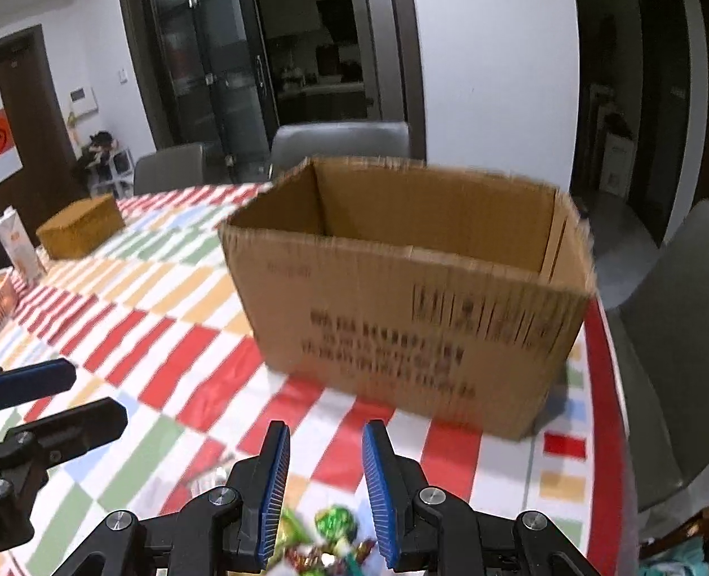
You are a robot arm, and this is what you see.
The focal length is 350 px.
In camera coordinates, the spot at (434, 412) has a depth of 24.3 centimetres.
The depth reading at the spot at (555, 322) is 15.3 centimetres.
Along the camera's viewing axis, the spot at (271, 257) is 21.0 centimetres out.
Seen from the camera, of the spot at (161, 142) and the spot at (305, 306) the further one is the spot at (161, 142).
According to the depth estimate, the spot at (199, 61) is 144.3 centimetres from the camera.
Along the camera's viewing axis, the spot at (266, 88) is 144.4 centimetres out.
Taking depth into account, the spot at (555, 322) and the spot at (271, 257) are 16.5 centimetres apart.
